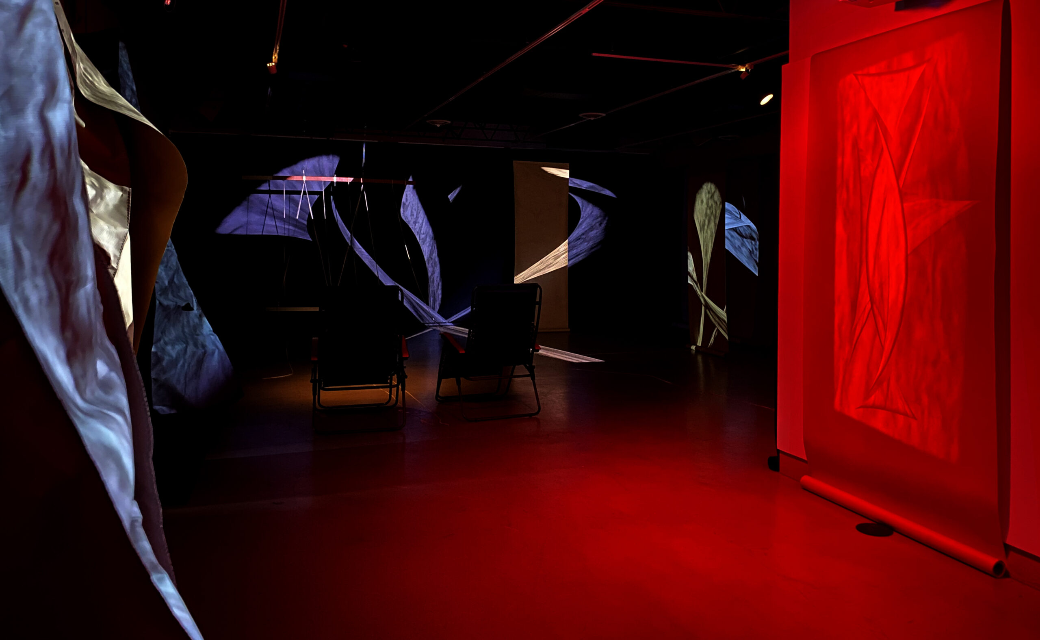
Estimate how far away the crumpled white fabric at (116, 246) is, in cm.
87.6
